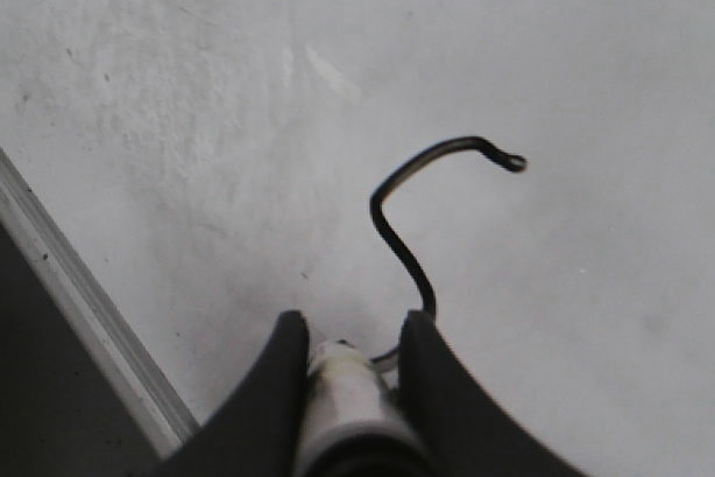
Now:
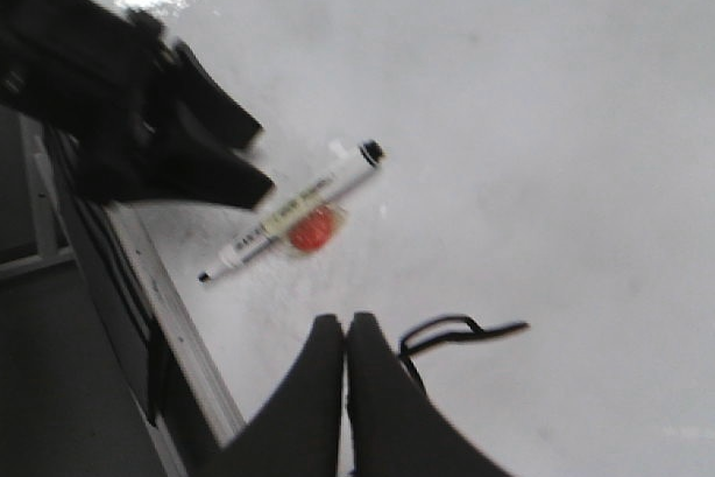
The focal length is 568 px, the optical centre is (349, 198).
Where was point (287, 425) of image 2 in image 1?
on the gripper
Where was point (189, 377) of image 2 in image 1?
[53, 300]
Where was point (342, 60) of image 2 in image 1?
out of view
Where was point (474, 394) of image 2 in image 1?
[503, 259]
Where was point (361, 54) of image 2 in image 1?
out of view
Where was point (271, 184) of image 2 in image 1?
moved
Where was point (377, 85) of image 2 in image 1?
out of view
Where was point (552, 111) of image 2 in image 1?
out of view
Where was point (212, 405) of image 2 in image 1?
[92, 336]
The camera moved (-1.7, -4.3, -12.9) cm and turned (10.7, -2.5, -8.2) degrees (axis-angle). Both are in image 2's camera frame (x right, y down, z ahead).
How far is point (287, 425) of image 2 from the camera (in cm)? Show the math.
In image 1: it moves with the camera, so can't triangulate
Depth by eye: about 7.4 cm
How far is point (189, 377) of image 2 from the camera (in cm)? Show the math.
In image 1: (53, 300)
Lens distortion: small
With the camera's turn undone = (53, 300) rotated by (-10.7, 2.5, 8.2) degrees = (52, 367)
Disparity in x = 52 - 189 = -137 px
Pixels from centre = 52 - 349 = -297 px
Depth = (focal length * move right - pixels from centre * move ahead) / disparity = (568 * (-1.7) - (-297) * (-12.9)) / (-137) = (-965.6 - 3831.3) / (-137) = -4796.9 / (-137) = 35.0 cm
